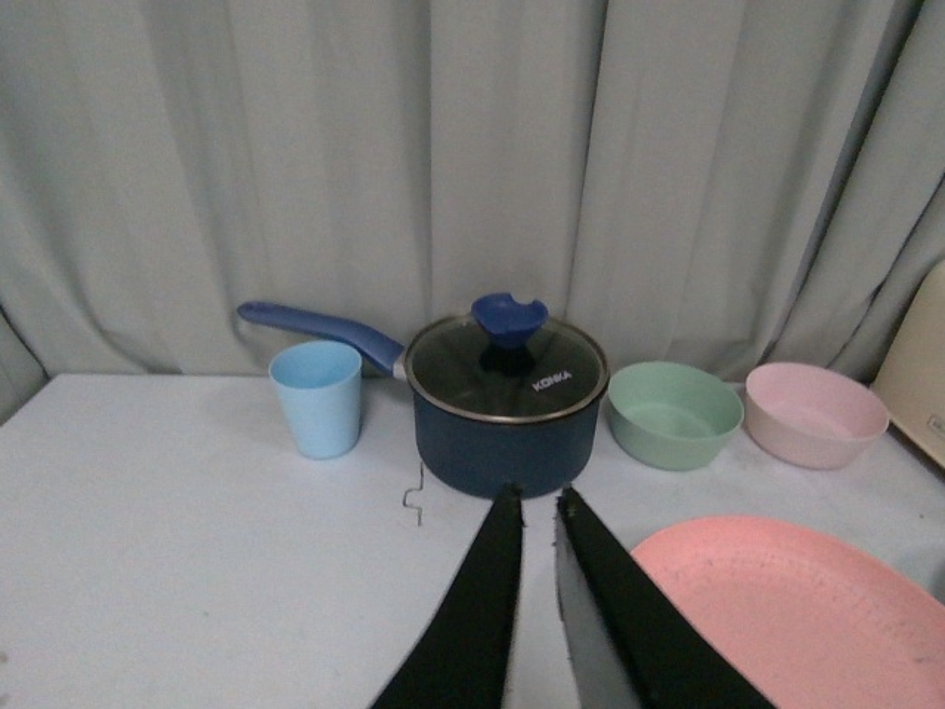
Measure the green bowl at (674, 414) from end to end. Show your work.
Actual size ≈ 11.6 cm
Edge pixels: (609, 416), (741, 416)
Size in pixels = 741 − 609 = 132 px
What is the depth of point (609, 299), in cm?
54.5
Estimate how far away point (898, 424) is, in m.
0.555
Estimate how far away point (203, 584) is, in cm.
40.9
